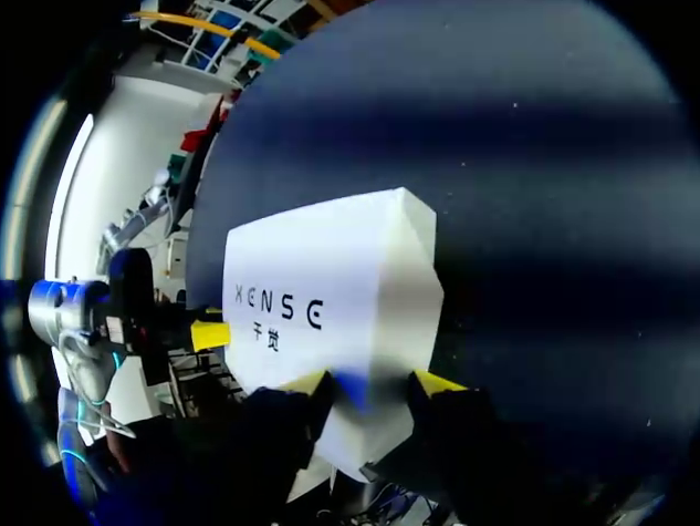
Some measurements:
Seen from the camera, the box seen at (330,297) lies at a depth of 11.0 centimeters.
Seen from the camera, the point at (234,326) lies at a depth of 19.1 centimeters.
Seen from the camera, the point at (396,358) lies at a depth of 9.7 centimeters.
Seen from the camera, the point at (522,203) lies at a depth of 9.6 centimeters.
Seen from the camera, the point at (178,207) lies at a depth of 98.4 centimeters.
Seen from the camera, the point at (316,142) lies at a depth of 21.3 centimeters.
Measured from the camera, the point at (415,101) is 14.5 centimeters away.
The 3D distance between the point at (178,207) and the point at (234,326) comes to 120.5 centimeters.
